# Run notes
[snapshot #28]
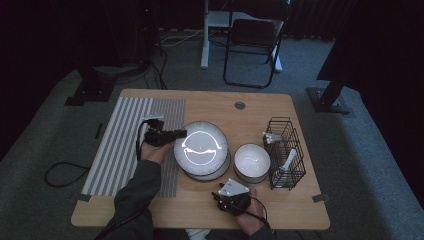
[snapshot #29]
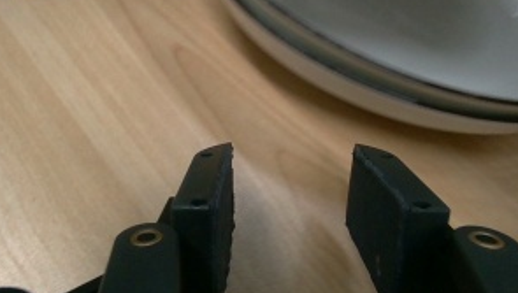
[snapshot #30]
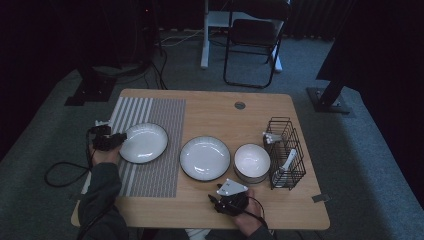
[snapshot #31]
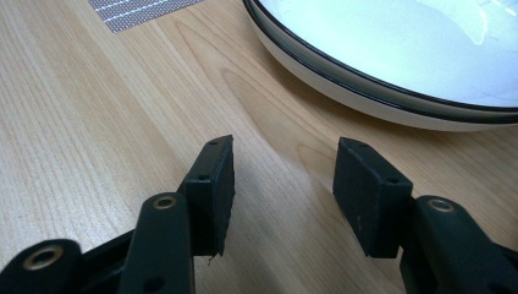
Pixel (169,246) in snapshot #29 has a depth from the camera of 6 cm.
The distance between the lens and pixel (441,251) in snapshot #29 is 7 cm.
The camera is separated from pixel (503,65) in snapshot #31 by 14 cm.
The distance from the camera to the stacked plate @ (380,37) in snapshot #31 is 15 cm.
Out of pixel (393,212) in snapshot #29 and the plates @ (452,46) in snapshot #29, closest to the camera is pixel (393,212) in snapshot #29.
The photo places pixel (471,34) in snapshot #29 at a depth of 16 cm.
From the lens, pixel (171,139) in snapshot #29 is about 13 cm away.
